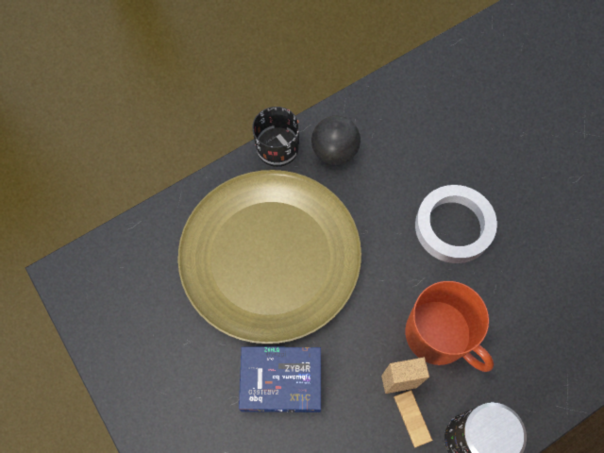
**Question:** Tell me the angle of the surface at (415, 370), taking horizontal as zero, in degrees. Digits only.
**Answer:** 0

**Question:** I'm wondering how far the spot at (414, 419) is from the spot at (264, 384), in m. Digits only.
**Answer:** 0.193

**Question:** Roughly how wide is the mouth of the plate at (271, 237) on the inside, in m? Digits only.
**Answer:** 0.245

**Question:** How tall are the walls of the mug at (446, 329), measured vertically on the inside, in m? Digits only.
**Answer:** 0.085

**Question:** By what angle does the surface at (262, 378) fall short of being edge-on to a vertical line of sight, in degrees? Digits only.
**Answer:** 90

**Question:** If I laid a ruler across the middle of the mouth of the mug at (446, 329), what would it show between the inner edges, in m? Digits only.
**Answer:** 0.087

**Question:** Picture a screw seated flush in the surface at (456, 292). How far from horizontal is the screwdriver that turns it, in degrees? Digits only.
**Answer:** 1

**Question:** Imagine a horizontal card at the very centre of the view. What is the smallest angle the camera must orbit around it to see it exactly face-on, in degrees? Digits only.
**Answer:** 21

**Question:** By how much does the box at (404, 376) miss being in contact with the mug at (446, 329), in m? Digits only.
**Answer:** 0.016

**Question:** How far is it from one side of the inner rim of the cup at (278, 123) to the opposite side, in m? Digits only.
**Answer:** 0.063

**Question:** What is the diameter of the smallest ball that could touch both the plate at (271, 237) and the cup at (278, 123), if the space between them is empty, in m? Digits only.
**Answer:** 0.015

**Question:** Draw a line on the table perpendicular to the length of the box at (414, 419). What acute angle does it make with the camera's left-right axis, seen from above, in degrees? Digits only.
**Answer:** 19

